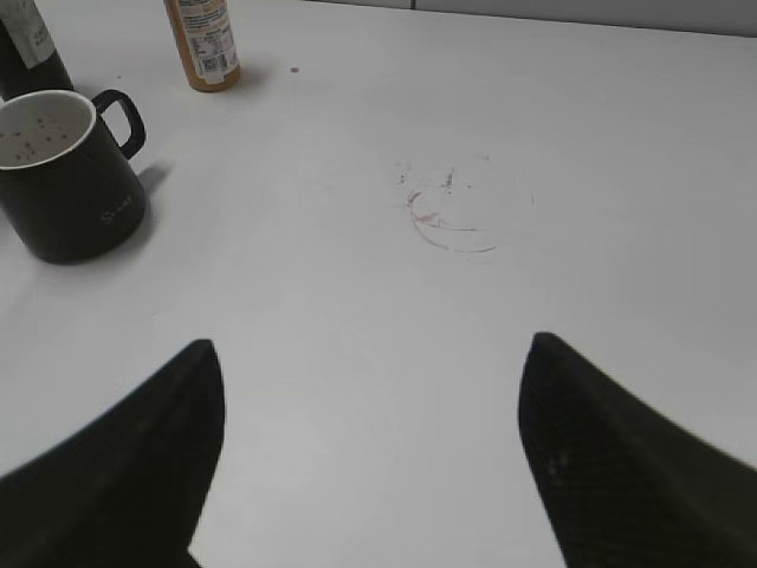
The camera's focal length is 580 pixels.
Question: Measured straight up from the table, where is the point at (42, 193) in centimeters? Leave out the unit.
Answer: 6.8

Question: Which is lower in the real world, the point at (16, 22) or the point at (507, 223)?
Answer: point at (507, 223)

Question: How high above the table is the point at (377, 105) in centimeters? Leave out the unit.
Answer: 0.0

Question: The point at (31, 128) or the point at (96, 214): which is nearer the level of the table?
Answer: point at (96, 214)

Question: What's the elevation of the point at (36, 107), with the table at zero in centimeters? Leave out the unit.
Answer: 8.0

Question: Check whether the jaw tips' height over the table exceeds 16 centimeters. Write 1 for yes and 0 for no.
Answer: 1

